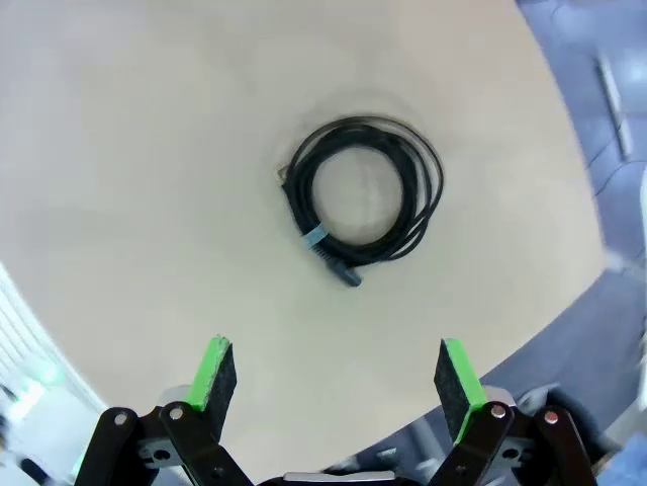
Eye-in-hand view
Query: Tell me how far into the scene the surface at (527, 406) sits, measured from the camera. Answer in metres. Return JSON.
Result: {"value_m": 1.583}
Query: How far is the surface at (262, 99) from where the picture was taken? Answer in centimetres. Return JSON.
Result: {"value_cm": 28.1}
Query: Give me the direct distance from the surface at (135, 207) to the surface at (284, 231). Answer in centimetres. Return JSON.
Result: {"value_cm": 13.3}
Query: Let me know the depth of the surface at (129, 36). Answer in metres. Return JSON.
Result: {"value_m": 0.246}
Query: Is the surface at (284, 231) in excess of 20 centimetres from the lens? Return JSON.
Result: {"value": true}
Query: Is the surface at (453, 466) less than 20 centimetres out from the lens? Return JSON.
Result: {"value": true}
